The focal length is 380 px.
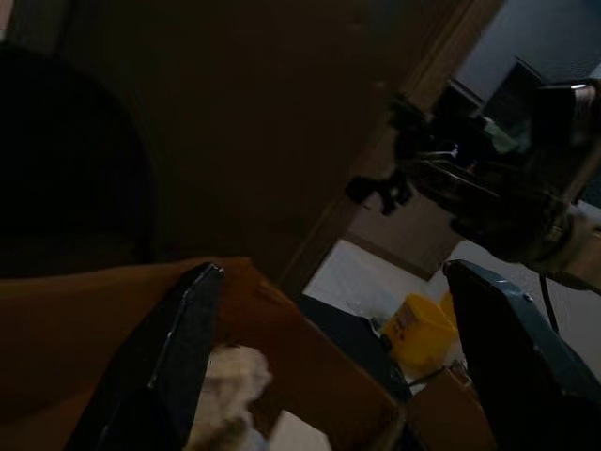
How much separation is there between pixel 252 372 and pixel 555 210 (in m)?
0.325

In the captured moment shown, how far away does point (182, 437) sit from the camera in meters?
0.073

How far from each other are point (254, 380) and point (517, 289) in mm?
376

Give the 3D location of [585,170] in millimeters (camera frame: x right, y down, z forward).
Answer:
(179, -33, 239)

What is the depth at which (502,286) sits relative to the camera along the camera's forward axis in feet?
0.278

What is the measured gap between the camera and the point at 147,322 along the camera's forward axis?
0.260 ft

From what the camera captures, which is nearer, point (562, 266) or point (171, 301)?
point (171, 301)

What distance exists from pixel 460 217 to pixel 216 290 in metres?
0.198

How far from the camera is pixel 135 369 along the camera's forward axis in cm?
6.9

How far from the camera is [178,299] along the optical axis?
0.084m

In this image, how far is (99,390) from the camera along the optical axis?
6.7cm

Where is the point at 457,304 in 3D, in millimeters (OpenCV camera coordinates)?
(41, 22, 100)

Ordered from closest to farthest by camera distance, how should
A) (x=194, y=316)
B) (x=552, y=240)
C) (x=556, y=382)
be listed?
(x=556, y=382), (x=194, y=316), (x=552, y=240)

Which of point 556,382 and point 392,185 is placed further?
point 392,185

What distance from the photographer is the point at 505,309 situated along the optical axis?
79 millimetres

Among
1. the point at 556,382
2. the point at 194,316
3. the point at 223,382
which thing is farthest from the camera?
the point at 223,382

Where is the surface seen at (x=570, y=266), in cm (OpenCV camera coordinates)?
(18.8, 3.1, 26.6)

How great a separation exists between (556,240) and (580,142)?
6.5 centimetres

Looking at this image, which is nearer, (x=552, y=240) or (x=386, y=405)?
(x=552, y=240)

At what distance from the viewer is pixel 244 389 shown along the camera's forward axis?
15.68 inches

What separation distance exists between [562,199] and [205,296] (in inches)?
9.82

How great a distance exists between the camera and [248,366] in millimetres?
415

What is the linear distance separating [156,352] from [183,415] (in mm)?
15
